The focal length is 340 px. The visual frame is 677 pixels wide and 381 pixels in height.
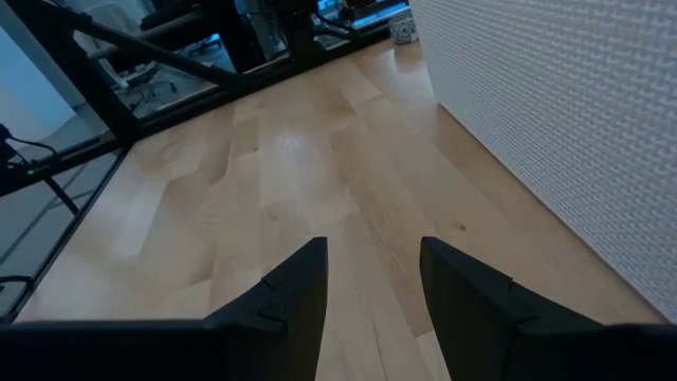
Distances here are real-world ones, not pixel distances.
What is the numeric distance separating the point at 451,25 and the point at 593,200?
0.167 m

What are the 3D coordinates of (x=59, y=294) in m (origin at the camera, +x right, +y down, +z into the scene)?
(-0.275, 0.100, 0.331)

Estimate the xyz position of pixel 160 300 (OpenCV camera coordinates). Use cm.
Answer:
(-14.9, 8.8, 28.0)

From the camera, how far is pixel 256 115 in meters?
0.547

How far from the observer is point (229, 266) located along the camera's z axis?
0.936 feet

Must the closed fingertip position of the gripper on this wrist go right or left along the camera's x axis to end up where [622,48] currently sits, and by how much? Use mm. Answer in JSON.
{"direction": "right", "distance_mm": 92}

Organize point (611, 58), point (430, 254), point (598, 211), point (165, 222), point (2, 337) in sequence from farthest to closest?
1. point (165, 222)
2. point (598, 211)
3. point (611, 58)
4. point (430, 254)
5. point (2, 337)

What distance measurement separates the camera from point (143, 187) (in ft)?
1.536

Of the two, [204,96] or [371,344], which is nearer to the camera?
[371,344]

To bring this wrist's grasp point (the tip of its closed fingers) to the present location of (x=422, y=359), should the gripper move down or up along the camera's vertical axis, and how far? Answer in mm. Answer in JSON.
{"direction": "down", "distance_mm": 69}

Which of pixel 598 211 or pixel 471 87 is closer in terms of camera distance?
pixel 598 211

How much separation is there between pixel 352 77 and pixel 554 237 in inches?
16.07

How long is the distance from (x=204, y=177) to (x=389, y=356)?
33.6 centimetres

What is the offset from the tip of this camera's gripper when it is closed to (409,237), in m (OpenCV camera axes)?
(0.039, 0.014, 0.137)

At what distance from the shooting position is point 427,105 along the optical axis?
0.393 m

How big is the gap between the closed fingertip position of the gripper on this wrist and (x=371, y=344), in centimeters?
10.8

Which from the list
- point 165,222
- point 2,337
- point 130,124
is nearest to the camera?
point 2,337

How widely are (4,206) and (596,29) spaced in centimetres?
82.5

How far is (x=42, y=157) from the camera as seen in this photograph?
66.5 cm

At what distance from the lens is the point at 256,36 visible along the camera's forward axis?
2.956 ft

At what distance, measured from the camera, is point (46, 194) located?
0.576 m

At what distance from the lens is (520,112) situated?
8.48 inches

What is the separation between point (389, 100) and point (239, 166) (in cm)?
20.6

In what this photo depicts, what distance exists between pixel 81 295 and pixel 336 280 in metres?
0.256

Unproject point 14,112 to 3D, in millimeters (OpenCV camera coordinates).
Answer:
(-2938, -714, 3054)

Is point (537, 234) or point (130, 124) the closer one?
point (537, 234)

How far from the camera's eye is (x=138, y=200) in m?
0.442
